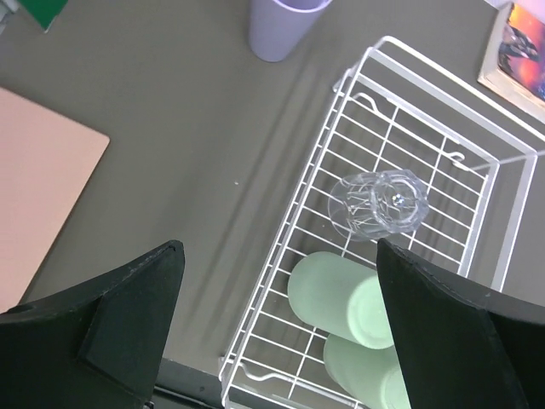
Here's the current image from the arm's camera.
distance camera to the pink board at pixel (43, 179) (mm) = 367
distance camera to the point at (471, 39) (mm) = 547
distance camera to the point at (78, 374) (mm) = 73
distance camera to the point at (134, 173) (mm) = 400
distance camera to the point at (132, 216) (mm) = 395
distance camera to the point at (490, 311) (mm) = 71
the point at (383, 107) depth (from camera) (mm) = 493
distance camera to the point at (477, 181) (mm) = 526
